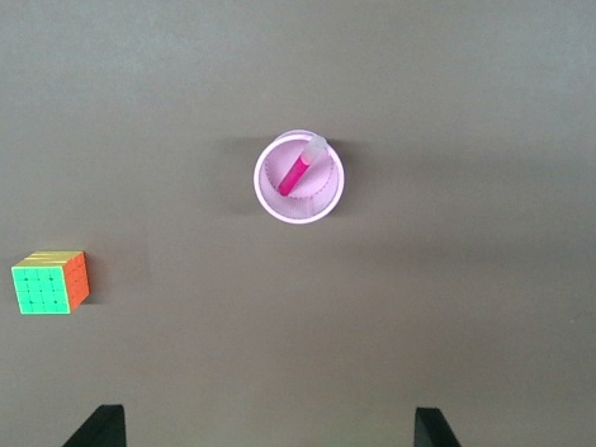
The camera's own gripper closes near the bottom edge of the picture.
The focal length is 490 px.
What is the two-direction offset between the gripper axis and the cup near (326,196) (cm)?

right: 3.7, then up: 8.8

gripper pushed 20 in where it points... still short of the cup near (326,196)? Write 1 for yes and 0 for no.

0

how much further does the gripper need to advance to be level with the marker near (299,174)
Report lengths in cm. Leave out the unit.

37.8

